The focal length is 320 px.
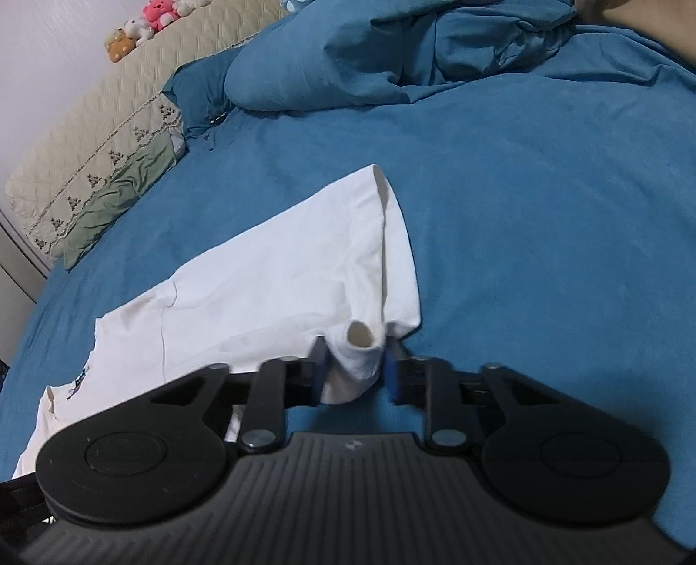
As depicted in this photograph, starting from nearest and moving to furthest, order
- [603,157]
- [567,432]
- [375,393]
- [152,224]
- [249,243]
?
[567,432] < [375,393] < [603,157] < [249,243] < [152,224]

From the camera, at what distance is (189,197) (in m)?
0.492

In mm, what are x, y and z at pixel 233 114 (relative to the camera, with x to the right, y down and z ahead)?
(-387, -523, 920)

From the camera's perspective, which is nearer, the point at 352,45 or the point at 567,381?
the point at 567,381

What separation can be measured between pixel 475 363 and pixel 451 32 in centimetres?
33.3

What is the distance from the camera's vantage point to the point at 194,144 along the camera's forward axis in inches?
38.12

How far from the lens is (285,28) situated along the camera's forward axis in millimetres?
369

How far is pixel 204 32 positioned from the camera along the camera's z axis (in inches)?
39.62

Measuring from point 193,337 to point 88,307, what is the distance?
0.434 m

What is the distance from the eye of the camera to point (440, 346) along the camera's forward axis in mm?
136

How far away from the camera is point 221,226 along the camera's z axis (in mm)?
323

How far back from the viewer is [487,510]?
0.124 ft

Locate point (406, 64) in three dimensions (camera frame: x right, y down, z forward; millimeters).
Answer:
(57, -218, 283)

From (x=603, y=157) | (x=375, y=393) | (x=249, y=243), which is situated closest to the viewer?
(x=375, y=393)

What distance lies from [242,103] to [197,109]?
19.58 inches

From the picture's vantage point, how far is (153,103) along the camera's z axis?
1056 mm

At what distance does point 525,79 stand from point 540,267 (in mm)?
246

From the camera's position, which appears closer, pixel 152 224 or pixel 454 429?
pixel 454 429

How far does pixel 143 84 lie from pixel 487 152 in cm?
147.8

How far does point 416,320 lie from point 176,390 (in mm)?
105

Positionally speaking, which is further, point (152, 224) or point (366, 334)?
point (152, 224)

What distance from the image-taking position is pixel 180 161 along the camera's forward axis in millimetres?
883

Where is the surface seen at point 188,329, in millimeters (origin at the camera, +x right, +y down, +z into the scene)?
(-116, 39, 208)
